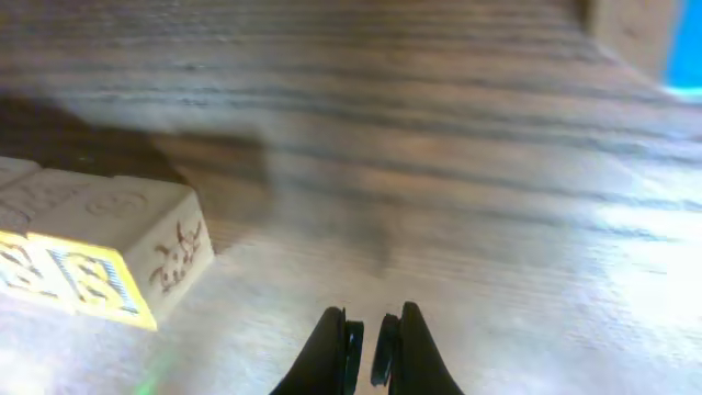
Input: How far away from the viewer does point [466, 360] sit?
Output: 4.8 in.
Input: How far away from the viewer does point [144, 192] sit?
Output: 4.2 in.
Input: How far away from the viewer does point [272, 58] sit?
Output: 3.2 in.
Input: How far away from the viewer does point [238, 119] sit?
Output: 3.6 in.
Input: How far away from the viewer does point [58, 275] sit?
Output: 3.9 in.
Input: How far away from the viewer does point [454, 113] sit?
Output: 3.0 in.
